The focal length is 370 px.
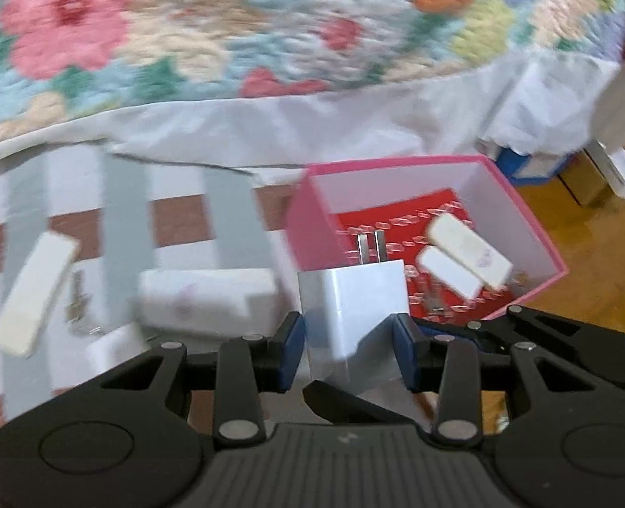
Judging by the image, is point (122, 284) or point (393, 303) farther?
point (122, 284)

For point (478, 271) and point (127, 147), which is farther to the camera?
point (478, 271)

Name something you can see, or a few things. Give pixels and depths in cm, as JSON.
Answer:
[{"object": "pink box", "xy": [536, 237], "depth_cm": 42.9}, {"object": "floral quilt", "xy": [241, 7], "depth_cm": 30.9}, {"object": "white adapter", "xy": [355, 318], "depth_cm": 14.2}, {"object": "striped cloth", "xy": [126, 207], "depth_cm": 40.8}, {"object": "cream remote", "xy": [36, 286], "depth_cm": 31.1}]

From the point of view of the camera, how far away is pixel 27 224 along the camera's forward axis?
0.354m

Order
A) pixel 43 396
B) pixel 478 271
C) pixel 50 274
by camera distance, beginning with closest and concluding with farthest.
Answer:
pixel 43 396
pixel 50 274
pixel 478 271

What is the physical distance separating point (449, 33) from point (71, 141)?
48.1 centimetres

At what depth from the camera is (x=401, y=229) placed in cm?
46.9

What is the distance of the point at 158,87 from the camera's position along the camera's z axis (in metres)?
0.365

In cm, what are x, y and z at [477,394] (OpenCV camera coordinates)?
(3.4, 3.0, 6.9)

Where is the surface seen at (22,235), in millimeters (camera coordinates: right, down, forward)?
(-349, -16, 347)

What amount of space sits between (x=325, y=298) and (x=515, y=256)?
423mm

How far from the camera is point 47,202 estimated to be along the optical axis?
1.214ft

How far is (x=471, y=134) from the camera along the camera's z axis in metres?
0.544

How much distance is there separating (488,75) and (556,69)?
0.155 m

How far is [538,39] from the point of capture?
0.480 m

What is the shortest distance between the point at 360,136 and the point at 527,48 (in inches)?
13.50

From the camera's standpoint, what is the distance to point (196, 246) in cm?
40.9

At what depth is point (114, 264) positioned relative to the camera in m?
0.368
